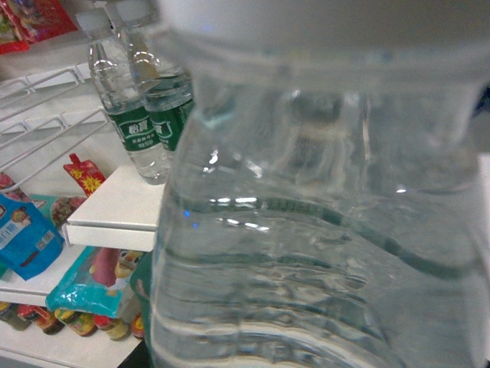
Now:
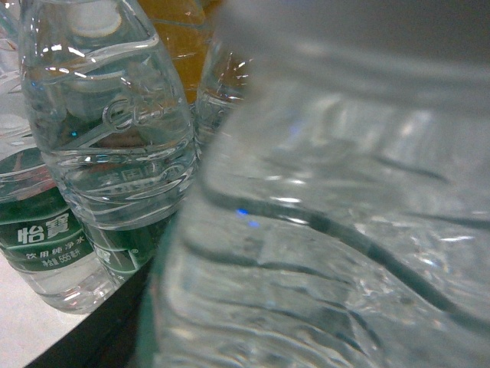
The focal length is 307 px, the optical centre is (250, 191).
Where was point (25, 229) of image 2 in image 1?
[131, 126]
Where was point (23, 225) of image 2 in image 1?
[130, 123]
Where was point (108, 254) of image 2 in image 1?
[160, 127]
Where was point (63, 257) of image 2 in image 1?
[146, 143]
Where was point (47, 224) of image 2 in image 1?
[139, 124]
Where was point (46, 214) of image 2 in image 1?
[139, 119]
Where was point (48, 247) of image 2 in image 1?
[140, 136]
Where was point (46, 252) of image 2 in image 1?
[139, 139]
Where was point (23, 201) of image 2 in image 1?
[131, 111]
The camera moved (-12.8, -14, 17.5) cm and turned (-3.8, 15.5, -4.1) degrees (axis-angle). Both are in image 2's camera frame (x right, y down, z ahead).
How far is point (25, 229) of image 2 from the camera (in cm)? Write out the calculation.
Same point in image 1: (131, 126)
Lens distortion: small
Corrected for the turn = (131, 126) rotated by (3.8, -15.5, 4.1) degrees = (25, 79)
Shift in y = 79 - 229 = -150 px
Pixels from centre = 79 - 191 = -112 px
Depth = (focal length × move down - pixels from centre × move ahead) / shift = (307 × (-14) - (-112) × 17.5) / (-150) = (-4298 - (-1960)) / (-150) = -2338 / (-150) = 15.6 cm
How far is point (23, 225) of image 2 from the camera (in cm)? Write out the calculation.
Same point in image 1: (130, 123)
Lens distortion: small
Corrected for the turn = (130, 123) rotated by (3.8, -15.5, 4.1) degrees = (24, 75)
Shift in y = 75 - 225 = -150 px
Pixels from centre = 75 - 191 = -116 px
Depth = (focal length × move down - pixels from centre × move ahead) / shift = (307 × (-14) - (-116) × 17.5) / (-150) = (-4298 - (-2030)) / (-150) = -2268 / (-150) = 15.1 cm
